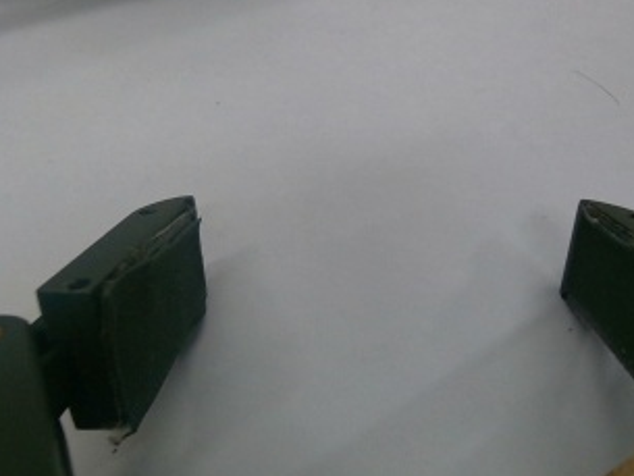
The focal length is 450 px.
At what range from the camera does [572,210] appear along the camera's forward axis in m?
0.113

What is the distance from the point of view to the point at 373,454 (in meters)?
0.085

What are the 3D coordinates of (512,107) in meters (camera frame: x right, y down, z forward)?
(0.061, -0.041, 0.135)

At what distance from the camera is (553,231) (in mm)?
110

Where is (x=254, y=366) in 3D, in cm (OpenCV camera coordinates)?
(-1.3, 2.7, 9.6)

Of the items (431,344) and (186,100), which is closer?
(431,344)

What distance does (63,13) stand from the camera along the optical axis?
0.563 ft

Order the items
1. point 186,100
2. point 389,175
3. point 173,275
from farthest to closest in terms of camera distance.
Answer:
point 186,100 → point 389,175 → point 173,275

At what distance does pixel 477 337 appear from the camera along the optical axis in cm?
9.6

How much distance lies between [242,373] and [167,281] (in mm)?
29

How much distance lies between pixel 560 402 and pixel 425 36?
0.126 meters

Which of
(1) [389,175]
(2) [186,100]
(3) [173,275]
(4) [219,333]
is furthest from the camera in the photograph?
(2) [186,100]

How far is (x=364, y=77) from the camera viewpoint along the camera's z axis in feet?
0.477

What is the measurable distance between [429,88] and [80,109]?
0.355 ft

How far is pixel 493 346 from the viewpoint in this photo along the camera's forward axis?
0.311 feet

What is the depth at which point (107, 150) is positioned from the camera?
13.3 centimetres

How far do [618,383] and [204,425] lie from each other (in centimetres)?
8.5

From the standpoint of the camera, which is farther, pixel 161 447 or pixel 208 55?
pixel 208 55

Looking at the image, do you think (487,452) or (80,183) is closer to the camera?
(487,452)

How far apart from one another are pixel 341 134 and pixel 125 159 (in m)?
0.061

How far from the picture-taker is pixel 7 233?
11.9 centimetres

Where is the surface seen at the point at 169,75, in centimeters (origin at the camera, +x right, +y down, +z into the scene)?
(-4.7, -5.3, 15.0)
